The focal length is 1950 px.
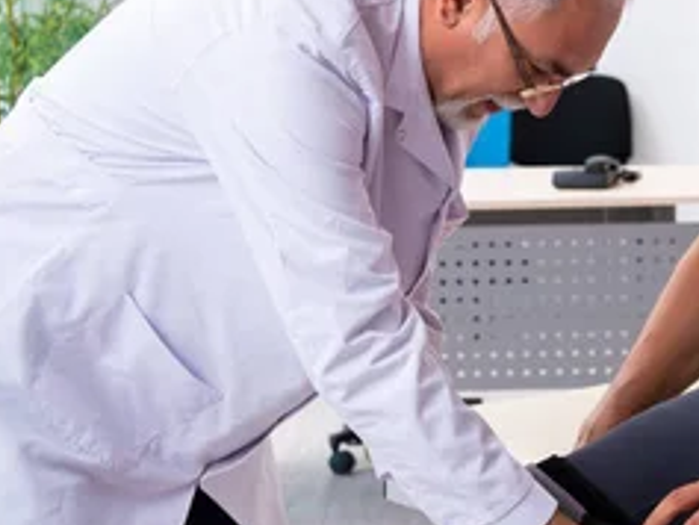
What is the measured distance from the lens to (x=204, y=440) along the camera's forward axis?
1.66 metres

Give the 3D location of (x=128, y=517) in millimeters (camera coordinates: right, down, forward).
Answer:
(-187, 217, 1693)

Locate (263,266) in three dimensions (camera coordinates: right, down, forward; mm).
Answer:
(-65, 3, 1494)

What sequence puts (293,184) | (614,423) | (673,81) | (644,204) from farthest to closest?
(673,81) > (644,204) > (614,423) > (293,184)

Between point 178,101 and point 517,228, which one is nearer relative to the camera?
point 178,101

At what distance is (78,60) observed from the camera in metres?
1.68

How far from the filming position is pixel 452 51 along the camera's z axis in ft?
5.11

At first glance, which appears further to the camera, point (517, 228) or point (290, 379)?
point (517, 228)

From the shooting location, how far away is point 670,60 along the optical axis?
5609 millimetres

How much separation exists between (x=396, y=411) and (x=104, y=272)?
0.99 feet

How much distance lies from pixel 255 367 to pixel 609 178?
220cm

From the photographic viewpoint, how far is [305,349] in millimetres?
1479

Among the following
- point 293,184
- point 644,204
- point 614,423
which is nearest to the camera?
point 293,184

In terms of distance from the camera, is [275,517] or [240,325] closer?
[240,325]

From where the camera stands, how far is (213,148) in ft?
4.97

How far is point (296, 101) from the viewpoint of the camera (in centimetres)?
146

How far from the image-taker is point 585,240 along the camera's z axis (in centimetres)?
370

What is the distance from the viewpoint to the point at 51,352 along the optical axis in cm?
164

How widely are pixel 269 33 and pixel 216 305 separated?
25 cm

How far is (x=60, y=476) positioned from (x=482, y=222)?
216cm

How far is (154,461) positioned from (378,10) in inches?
16.9

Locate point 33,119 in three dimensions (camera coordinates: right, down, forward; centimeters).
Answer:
(-27, -12, 170)

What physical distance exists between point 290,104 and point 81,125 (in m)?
0.25
